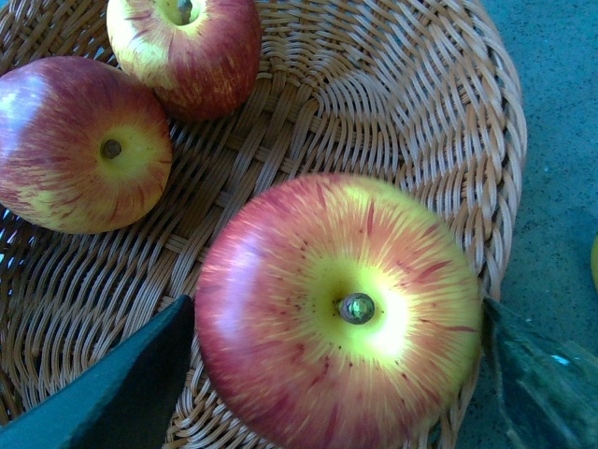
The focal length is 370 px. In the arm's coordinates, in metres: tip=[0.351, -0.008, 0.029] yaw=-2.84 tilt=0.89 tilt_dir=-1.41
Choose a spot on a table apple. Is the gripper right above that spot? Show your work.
Table apple: at (339, 298)
Spot straight below the gripper: (331, 308)
Offset right in the image ≈ -0.004 m
Offset up in the image ≈ -0.001 m
Image right, in the arm's axes = (cos(yaw), sin(yaw)) = (cos(-2.84), sin(-2.84)) = (-0.955, -0.297)
Image up, in the arm's axes = (-sin(yaw), cos(yaw)) = (0.297, -0.955)
Move = offset right · image right + offset up · image up = -0.004 · (-0.955, -0.297) + (-0.001) · (0.297, -0.955) = (0.004, 0.002) m
Goal = tip + move = (0.351, -0.008) + (0.004, 0.002) = (0.355, -0.006) m
Length of the move = √(0.004² + 0.002²) = 0.004 m
Lined up (within 0.02 m)? 0.004 < 0.02, so yes
